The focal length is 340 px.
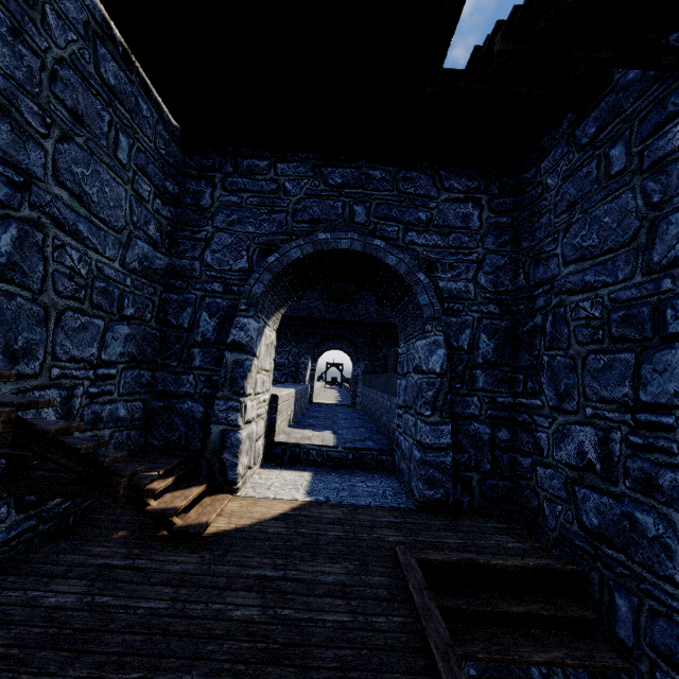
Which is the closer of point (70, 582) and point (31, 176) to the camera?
point (70, 582)

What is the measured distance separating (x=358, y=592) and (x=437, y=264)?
4.76 m

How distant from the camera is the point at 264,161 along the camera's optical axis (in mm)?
5969

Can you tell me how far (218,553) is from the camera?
3639mm

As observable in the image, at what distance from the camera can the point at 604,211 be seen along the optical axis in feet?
13.2

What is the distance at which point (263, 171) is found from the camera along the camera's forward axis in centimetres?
595

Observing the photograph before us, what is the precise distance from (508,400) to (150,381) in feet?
18.8

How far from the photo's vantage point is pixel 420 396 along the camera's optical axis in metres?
5.50

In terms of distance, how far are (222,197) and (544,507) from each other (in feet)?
22.7

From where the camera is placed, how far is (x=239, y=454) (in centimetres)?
529

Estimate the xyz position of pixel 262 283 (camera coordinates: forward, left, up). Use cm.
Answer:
(563, 128, 92)

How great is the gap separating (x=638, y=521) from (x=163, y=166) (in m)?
7.58

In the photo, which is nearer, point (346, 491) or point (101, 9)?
point (101, 9)

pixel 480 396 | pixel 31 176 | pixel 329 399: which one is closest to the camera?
pixel 31 176

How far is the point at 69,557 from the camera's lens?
3.35m

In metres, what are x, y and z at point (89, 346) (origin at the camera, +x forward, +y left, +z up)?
(4.09, 3.01, -0.08)

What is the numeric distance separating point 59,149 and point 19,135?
446 mm

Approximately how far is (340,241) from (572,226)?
3337 mm

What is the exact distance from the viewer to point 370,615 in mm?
2848

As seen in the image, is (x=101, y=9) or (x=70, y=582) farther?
(x=101, y=9)

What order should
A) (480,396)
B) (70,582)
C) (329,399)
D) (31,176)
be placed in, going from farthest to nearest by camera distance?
(329,399)
(480,396)
(31,176)
(70,582)

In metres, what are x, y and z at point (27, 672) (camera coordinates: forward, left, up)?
(2.12, 1.95, -2.08)

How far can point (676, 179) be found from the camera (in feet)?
10.4
